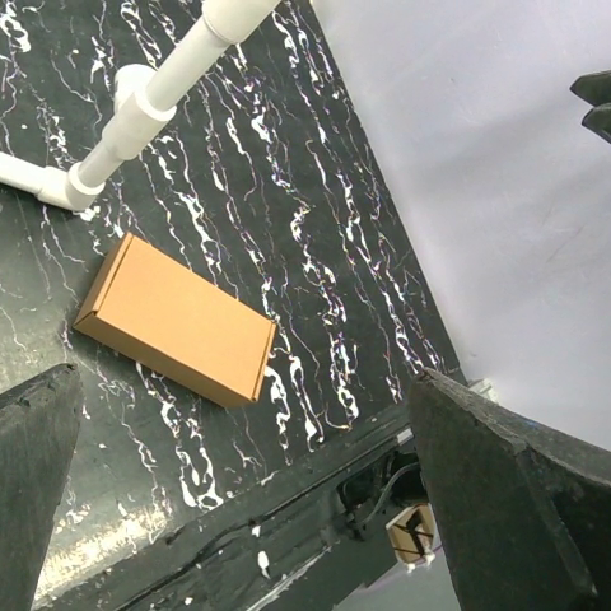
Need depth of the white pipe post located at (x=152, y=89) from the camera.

395 mm

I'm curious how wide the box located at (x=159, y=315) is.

101 mm

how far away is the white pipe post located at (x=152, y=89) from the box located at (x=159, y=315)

196 mm

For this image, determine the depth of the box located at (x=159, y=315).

504 mm

